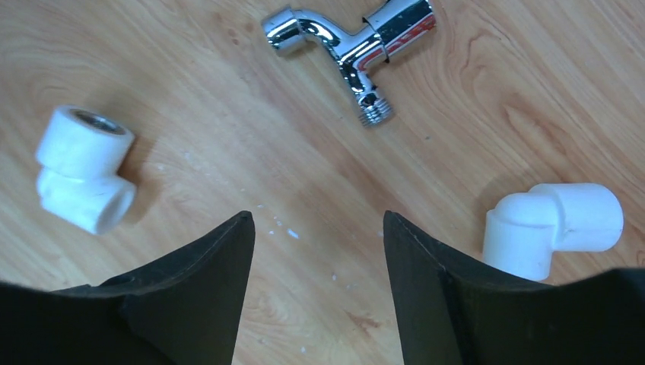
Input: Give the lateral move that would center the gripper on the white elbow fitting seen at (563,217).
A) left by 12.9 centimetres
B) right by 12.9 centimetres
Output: B
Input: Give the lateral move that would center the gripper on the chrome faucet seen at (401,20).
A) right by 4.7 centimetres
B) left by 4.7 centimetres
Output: A
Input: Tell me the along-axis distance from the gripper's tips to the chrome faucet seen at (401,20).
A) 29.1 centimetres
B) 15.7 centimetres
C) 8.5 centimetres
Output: C
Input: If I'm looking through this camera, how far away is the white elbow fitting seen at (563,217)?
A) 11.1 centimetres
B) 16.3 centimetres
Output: B
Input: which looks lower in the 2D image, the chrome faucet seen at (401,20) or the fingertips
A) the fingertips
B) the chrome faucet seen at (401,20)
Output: A
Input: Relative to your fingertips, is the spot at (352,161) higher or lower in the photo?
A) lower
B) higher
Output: B
